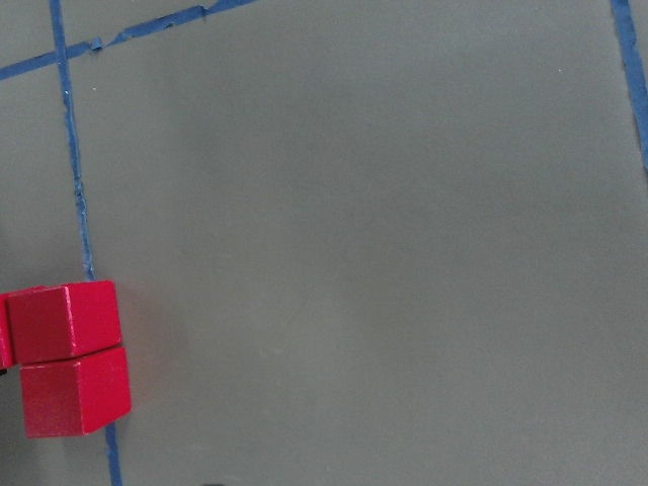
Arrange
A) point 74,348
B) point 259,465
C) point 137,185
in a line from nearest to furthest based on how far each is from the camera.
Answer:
point 74,348 → point 259,465 → point 137,185

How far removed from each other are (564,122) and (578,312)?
119 millimetres

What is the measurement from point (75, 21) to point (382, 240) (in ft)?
0.99

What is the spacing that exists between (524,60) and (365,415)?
25.6cm

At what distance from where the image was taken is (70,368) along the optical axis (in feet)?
1.02

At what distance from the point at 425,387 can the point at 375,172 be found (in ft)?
0.48

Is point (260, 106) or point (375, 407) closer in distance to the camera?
point (375, 407)

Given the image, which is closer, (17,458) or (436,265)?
(436,265)

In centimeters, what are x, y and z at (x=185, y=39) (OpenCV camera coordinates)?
(-10.5, -15.2, 35.3)

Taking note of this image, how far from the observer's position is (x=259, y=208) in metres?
0.34

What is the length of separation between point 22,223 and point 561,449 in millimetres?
432

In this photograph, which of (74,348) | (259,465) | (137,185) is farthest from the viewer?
(137,185)

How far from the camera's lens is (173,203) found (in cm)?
35.4

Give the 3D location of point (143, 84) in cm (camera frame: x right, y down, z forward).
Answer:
(-14.0, -12.1, 36.1)

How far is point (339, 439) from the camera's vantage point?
32.2 cm

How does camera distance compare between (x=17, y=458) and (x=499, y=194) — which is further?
(x=17, y=458)

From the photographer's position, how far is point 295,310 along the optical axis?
33.1cm

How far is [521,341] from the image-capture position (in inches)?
11.68

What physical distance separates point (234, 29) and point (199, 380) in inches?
10.22

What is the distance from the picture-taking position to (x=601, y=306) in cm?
28.6

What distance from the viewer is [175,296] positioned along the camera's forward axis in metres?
0.35

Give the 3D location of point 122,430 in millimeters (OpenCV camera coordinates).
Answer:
(-157, 146, 360)

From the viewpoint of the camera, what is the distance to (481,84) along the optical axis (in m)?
0.30
